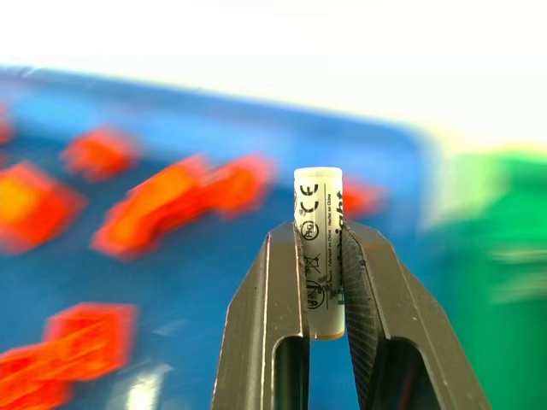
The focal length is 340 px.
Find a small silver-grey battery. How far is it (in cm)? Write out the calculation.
Location: (318, 256)
Edge pixels: (319, 167), (319, 338)
Size in pixels = 338 − 167 = 171 px
True size ≈ 4.7 cm
Distance from the camera = focal length × true size ÷ size in pixels = 340 × 4.7 ÷ 171 = 9.3 cm
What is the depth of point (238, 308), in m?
0.065
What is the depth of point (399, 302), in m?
0.063
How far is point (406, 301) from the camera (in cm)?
6.3
